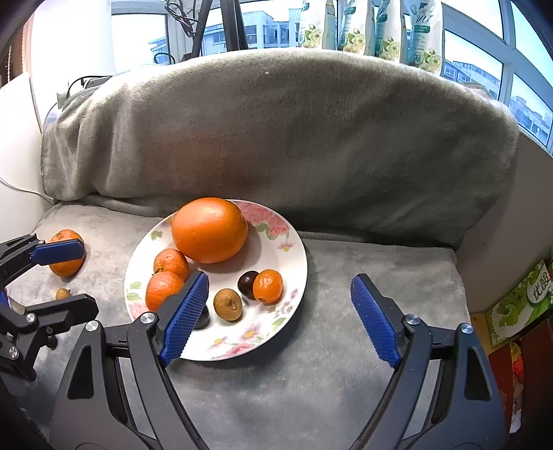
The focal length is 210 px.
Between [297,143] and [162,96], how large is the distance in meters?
0.144

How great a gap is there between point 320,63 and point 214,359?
23.1 centimetres

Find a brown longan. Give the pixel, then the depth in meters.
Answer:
(227, 304), 0.159 meters

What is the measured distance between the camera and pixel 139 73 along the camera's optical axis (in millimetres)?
169

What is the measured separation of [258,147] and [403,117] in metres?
0.134

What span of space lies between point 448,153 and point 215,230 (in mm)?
226

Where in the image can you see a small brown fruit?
(63, 294)

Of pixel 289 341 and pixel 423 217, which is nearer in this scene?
pixel 289 341

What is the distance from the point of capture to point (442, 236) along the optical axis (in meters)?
0.201

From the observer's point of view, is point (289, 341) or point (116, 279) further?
point (116, 279)

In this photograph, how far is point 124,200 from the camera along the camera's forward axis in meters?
0.293

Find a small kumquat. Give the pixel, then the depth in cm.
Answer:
[268, 285], 16.1 cm

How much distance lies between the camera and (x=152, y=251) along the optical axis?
0.204 metres

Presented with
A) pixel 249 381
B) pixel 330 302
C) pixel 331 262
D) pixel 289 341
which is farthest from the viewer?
pixel 331 262

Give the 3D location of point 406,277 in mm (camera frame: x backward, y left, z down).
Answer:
(-191, -136, 61)

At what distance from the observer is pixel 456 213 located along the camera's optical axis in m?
0.175

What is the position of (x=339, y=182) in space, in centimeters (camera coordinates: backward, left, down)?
(-19.6, -5.8, -3.5)

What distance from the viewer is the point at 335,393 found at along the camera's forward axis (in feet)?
0.395

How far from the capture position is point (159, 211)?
278 mm

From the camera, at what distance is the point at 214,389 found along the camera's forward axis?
124mm

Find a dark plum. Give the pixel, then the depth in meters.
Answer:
(247, 282), 0.176 meters
